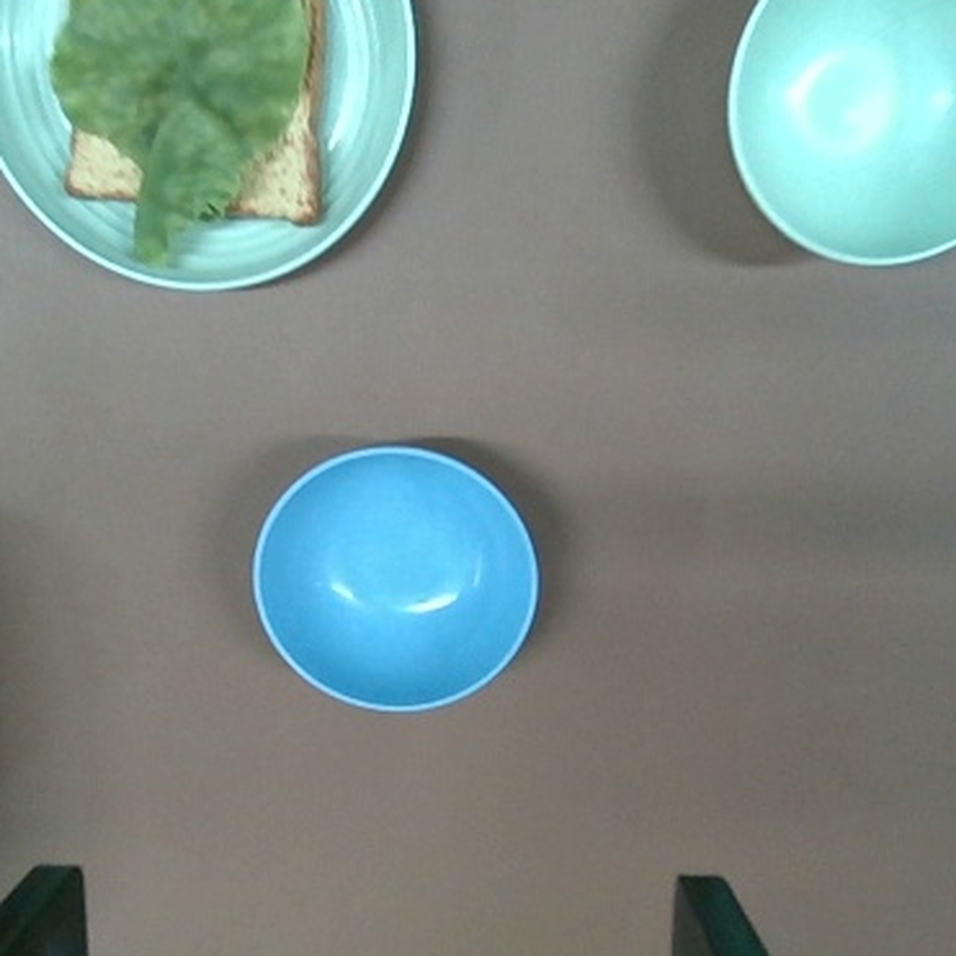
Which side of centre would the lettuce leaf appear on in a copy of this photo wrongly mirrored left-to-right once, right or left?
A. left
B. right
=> B. right
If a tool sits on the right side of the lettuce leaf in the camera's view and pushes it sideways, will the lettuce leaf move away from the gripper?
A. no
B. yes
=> B. yes
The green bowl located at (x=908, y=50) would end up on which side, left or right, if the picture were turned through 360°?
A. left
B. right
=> B. right
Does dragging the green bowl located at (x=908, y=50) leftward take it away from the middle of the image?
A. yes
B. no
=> B. no
